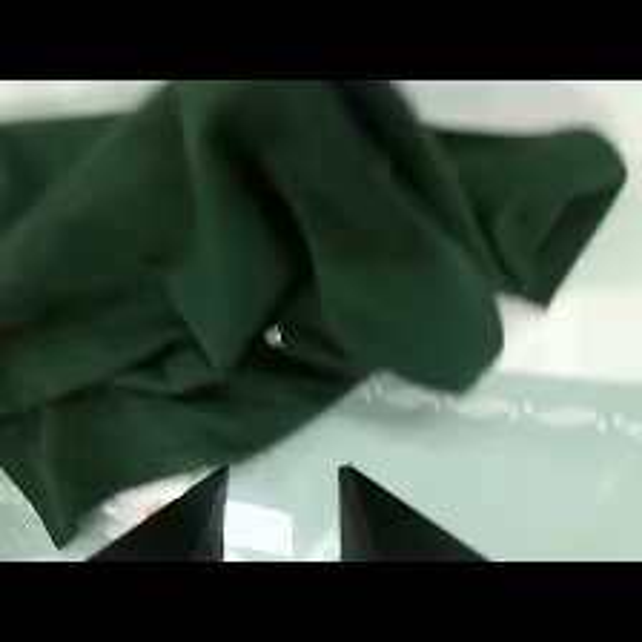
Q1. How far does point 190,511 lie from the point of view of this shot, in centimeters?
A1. 15.7 cm

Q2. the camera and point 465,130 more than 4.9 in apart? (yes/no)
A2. Yes

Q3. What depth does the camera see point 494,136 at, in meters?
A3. 0.270 m

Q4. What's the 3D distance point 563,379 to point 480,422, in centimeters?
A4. 4.4 cm

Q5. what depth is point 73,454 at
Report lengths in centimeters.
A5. 42.5 cm

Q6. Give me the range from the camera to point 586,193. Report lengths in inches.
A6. 10.1 in

